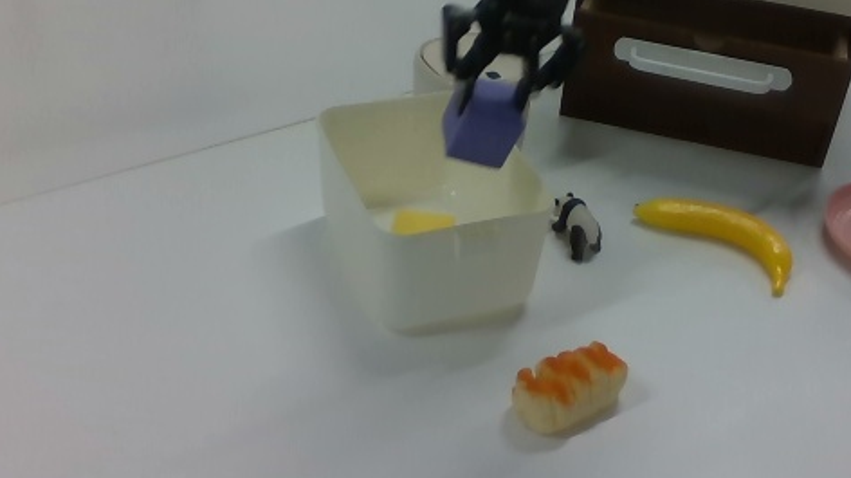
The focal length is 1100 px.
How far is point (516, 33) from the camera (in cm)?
99.5
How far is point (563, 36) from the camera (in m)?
1.015
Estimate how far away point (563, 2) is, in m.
0.964
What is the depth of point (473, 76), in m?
1.014
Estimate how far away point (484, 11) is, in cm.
97.7
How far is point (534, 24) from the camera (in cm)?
99.3
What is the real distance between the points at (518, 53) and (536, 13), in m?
0.063
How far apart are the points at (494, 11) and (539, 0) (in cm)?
4.9
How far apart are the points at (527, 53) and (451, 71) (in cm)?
7.1
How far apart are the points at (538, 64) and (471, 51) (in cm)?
6.3
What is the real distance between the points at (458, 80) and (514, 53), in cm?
6.0
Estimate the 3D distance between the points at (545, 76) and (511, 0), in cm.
10.8
